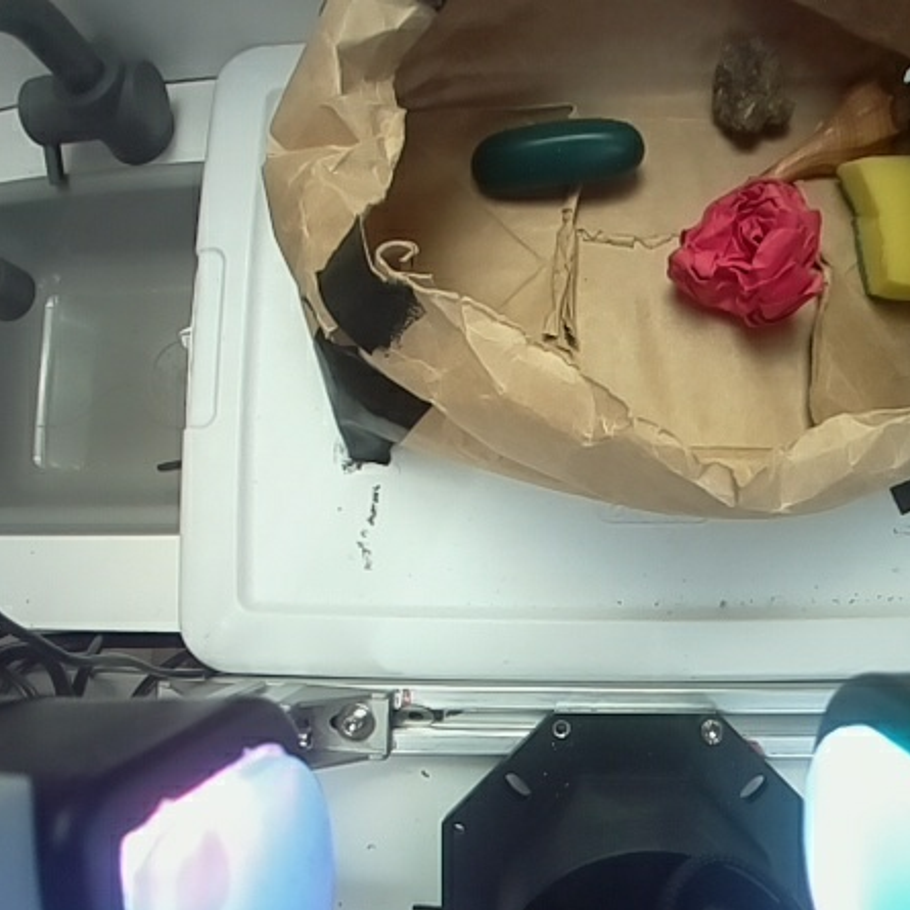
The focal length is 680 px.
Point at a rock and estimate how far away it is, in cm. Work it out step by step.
Pixel: (751, 93)
Opposite edges: (712, 87), (782, 87)
Apparent size = 782 − 712 = 70 px
Actual size ≈ 2.9 cm
Distance from the camera = focal length × actual size ÷ apparent size = 680 × 2.9 ÷ 70 = 28.2 cm
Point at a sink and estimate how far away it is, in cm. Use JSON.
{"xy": [37, 346], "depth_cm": 37.9}
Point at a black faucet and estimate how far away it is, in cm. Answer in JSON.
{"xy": [115, 111], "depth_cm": 29.2}
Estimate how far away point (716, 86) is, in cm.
28.0
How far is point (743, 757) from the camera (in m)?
0.250
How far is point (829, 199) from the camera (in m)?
0.285
